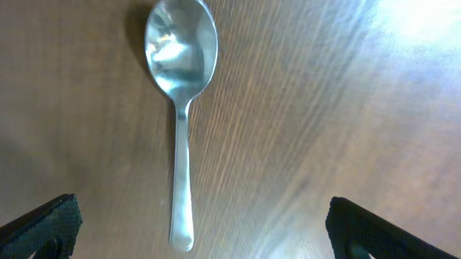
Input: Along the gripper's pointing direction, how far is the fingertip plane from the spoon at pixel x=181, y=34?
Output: roughly 8.1cm
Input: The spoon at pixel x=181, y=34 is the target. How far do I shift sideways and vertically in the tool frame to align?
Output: left 1.2cm / up 5.0cm
